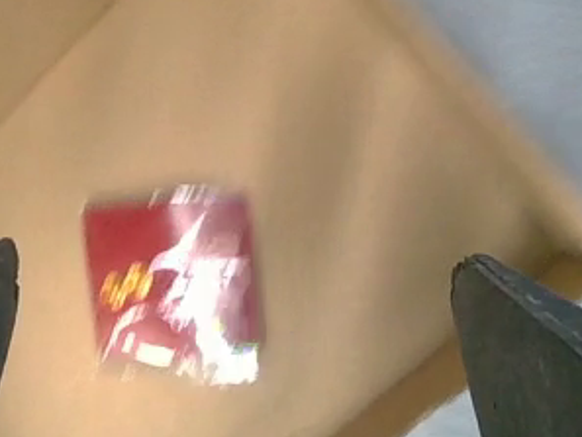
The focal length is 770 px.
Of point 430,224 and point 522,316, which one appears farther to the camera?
point 430,224

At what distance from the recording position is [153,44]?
29.2 centimetres

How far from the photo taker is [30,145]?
0.308m

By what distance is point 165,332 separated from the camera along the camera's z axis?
0.295m

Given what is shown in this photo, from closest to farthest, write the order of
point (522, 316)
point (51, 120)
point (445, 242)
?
point (522, 316) → point (445, 242) → point (51, 120)

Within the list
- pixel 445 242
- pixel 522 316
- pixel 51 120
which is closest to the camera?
pixel 522 316

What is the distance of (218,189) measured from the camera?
11.33 inches

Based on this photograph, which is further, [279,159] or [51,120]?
[51,120]

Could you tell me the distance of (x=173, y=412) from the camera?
29.6 cm

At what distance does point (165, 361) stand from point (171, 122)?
3.61 inches

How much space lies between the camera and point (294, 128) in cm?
27.9

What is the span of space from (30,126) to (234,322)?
4.57 inches

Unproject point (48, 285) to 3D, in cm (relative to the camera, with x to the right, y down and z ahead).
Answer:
(-9.9, 2.7, 30.8)

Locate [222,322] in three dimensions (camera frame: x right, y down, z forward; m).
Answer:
(-0.026, 0.039, 0.289)

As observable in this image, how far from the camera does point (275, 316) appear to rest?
0.284 metres

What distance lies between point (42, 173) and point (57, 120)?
23 mm

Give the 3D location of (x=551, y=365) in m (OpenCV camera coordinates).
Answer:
(0.035, 0.019, 0.105)

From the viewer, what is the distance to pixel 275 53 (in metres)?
0.280

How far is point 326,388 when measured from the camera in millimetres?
280

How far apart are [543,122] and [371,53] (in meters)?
0.063

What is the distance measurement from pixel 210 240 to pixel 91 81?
0.264 feet

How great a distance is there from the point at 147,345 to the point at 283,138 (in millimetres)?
96

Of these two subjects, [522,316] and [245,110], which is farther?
[245,110]
